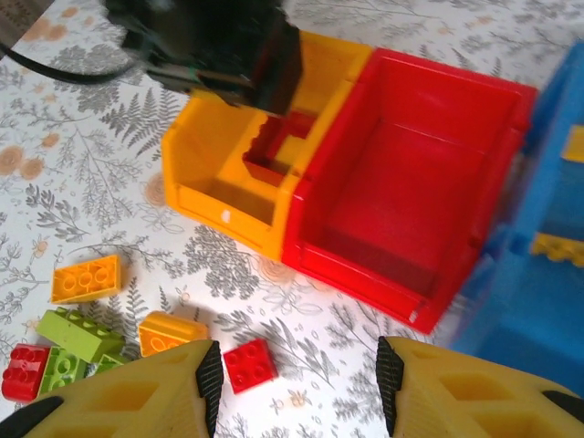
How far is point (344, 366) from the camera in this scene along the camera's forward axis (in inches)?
10.66

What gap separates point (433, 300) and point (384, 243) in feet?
0.261

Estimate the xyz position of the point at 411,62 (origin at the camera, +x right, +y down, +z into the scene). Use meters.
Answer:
(0.088, -0.117, 0.265)

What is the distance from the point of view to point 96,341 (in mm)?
281

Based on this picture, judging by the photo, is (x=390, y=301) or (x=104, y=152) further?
(x=104, y=152)

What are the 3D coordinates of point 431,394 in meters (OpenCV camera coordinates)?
(0.024, 0.031, 0.062)

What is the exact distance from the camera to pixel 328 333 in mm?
282

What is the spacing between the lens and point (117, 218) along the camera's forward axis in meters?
0.359

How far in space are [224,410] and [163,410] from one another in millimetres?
248

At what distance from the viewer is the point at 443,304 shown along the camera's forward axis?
0.224 meters

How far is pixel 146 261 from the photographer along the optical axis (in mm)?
334

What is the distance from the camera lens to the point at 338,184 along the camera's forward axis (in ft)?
0.983

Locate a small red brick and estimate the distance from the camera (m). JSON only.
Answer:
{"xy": [248, 365], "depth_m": 0.266}

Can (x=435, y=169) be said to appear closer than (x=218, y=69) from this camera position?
No

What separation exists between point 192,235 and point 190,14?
0.208 metres

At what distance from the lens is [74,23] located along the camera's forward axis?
491 millimetres

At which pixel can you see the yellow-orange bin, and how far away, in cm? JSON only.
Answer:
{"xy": [204, 161], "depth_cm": 32.8}

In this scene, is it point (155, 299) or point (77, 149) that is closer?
point (155, 299)

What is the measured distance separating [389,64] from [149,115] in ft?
0.886
